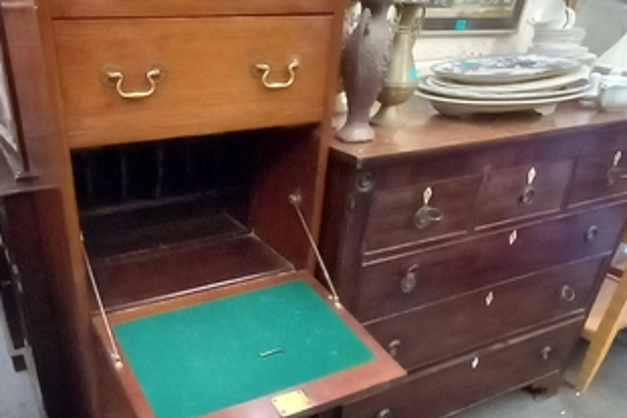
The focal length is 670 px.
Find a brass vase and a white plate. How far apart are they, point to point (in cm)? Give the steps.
Brass vase: pixel (365, 65), depth ≈ 137.2 cm
White plate: pixel (494, 106), depth ≈ 155.1 cm
Difference in the image plane ≈ 33.7 cm
Depth difference = 155.1 - 137.2 = 17.9 cm
Total distance = sqrt(difference in the image plane^2 + depth difference^2) = sqrt(33.7^2 + 17.9^2) = 38.2 cm
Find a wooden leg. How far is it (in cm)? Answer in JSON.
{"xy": [619, 297], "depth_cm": 213.3}
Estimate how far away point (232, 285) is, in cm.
145.6
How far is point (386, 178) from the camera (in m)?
1.429
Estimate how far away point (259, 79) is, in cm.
118.7
